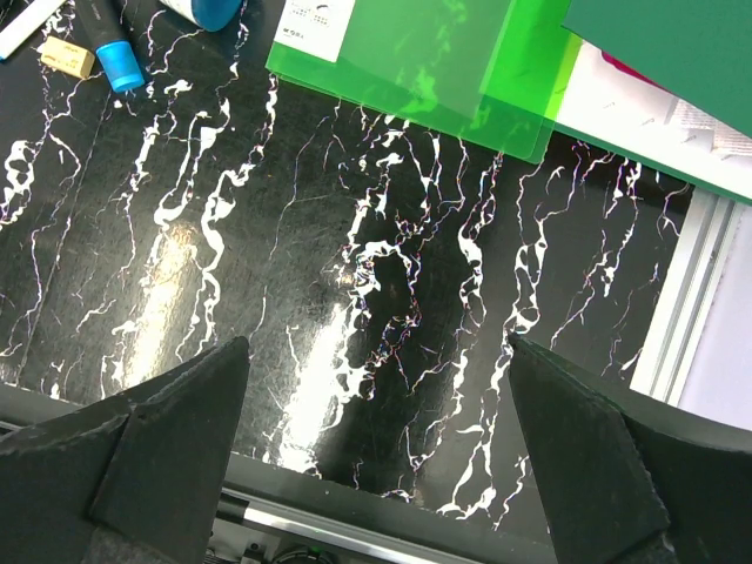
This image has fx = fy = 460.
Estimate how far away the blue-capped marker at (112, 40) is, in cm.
36.2
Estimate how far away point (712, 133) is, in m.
0.401
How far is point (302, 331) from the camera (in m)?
0.401
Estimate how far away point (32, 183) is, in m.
0.386
